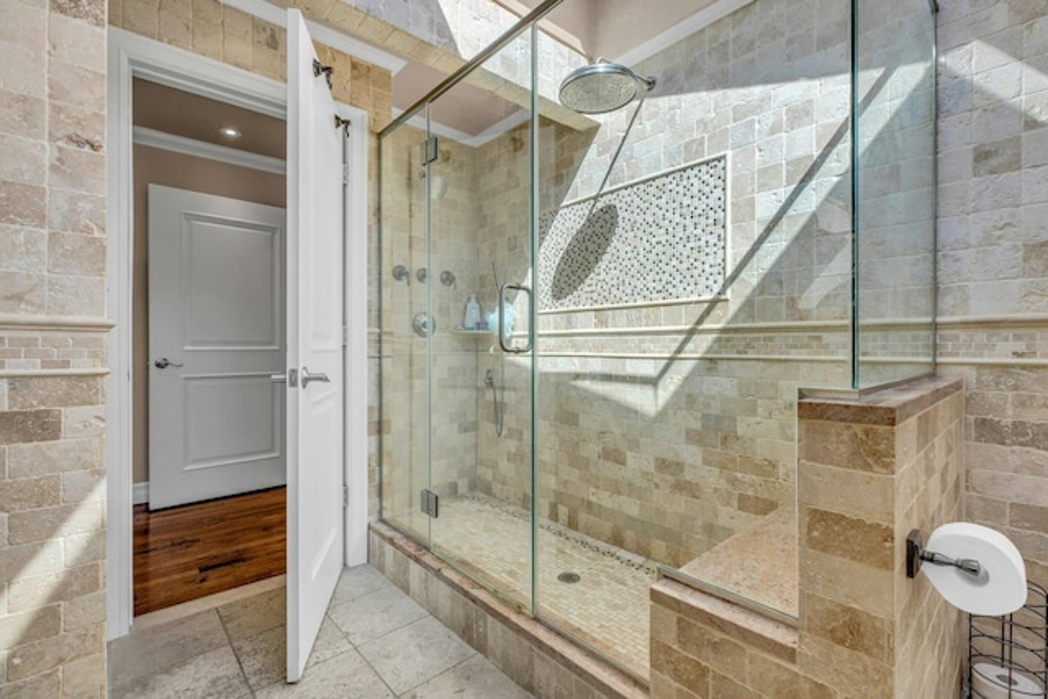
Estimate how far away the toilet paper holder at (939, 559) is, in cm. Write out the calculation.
Endpoints: (906, 566), (980, 564)
True size: about 12.9 cm
Size in the image = sqrt((980 - 906)^2 + (566 - 564)^2) = 74 px
Focal length: about 490 px
Distance from the camera = focal length * true size / size in the image = 490 * 12.9 / 74 = 85.4 cm
